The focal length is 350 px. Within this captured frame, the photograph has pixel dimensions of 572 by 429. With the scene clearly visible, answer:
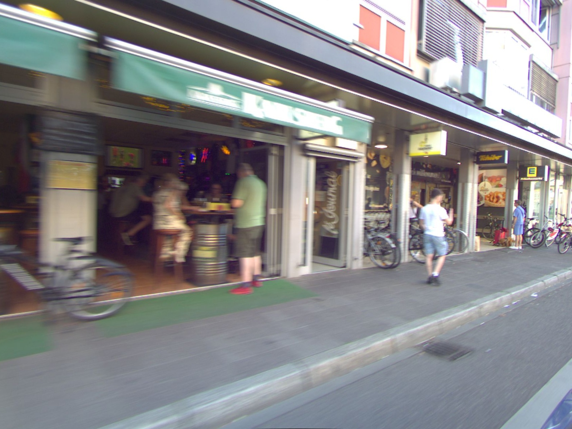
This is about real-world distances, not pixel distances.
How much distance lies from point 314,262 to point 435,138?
12.1 ft

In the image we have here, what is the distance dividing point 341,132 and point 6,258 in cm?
369

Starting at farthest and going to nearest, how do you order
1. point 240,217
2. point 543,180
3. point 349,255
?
point 543,180 → point 349,255 → point 240,217

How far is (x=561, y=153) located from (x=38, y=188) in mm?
15940

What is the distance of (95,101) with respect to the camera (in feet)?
14.0

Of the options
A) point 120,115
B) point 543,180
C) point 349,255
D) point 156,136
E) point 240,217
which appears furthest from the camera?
point 543,180

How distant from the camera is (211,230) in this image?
5.42m

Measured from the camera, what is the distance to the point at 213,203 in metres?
5.46

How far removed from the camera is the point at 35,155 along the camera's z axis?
1123 centimetres

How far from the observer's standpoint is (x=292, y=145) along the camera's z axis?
608cm

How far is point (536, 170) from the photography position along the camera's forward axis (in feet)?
39.0

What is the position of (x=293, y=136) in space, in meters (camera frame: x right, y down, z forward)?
(0.12, -1.29, 6.04)

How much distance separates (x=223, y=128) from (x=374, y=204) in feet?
26.4

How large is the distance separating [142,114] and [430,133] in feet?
19.3

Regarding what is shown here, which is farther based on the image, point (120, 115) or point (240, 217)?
point (240, 217)

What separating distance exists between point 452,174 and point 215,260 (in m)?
13.2

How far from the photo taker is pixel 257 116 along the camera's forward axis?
3562 mm

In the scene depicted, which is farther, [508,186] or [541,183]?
[541,183]

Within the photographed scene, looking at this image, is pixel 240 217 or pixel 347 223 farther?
pixel 347 223

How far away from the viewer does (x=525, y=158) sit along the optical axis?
1244 centimetres

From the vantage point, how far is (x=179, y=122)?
490 cm

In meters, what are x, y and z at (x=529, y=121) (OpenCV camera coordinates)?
(7.00, -2.59, 9.90)

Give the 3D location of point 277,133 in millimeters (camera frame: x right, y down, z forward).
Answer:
(-131, -1291, 5916)
